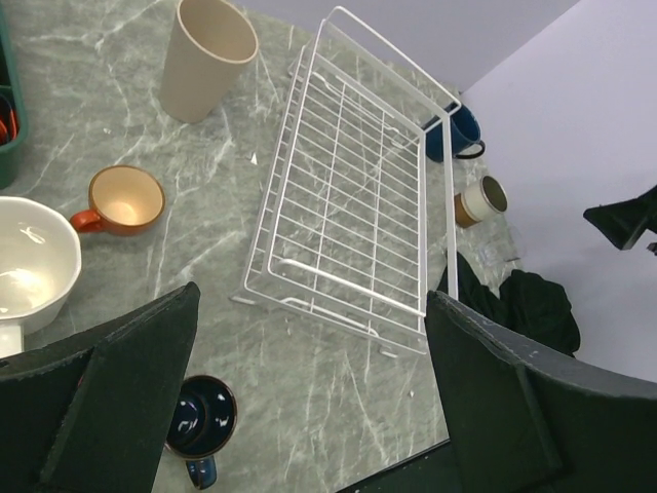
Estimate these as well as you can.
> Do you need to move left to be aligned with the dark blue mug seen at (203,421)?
yes
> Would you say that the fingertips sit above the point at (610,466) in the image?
yes
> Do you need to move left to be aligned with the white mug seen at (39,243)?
yes
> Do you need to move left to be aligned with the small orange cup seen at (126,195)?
yes
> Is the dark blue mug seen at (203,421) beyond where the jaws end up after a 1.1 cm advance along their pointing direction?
yes
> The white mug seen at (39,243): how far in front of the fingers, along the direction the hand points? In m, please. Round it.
0.10
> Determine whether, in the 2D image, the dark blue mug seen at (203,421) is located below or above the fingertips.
below
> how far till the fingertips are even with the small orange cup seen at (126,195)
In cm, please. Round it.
19
